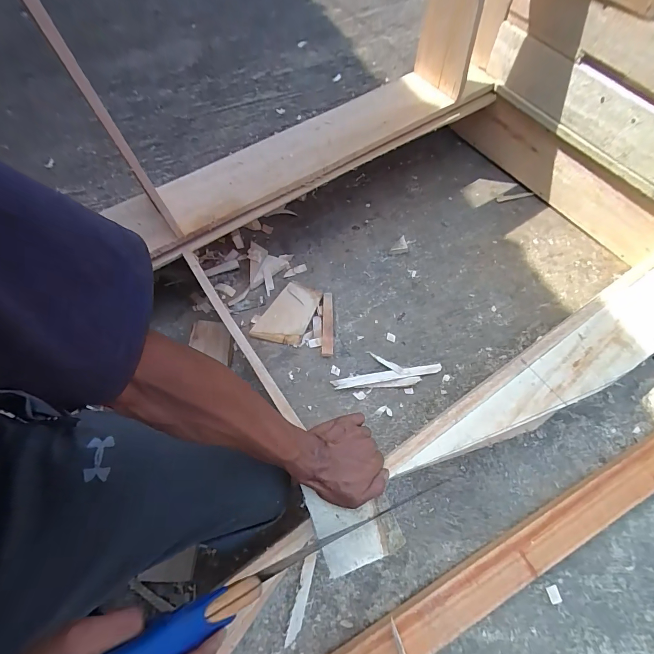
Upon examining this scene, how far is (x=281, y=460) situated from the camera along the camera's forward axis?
381 mm

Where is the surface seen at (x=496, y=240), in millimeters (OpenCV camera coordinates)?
(413, -211, 831)

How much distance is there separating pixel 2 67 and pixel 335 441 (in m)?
1.453

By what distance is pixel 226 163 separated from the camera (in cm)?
68.6

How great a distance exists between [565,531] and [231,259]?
0.818 meters

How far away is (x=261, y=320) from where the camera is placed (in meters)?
0.744

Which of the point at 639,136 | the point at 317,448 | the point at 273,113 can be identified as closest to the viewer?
the point at 317,448

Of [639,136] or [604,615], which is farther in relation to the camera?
[639,136]

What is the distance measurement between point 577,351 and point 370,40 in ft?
4.008

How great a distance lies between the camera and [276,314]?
0.744 m

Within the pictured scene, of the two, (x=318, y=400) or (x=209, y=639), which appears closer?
(x=209, y=639)

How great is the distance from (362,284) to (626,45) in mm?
626

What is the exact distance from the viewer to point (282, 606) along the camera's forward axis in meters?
0.544

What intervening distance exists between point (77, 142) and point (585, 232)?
136.8 centimetres

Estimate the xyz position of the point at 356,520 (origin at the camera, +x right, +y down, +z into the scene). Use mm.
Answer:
(37, 243, 430)

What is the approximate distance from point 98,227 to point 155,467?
30.6 centimetres

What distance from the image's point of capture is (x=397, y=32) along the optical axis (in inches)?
47.87

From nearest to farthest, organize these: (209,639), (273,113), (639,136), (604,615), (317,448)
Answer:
(209,639), (317,448), (604,615), (639,136), (273,113)

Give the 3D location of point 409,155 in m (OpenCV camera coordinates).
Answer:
(0.226, -0.471, 0.940)

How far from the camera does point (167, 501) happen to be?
409 millimetres

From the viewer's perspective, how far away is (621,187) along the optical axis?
730 millimetres

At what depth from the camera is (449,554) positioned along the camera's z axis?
0.569 meters

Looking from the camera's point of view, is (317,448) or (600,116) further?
(600,116)
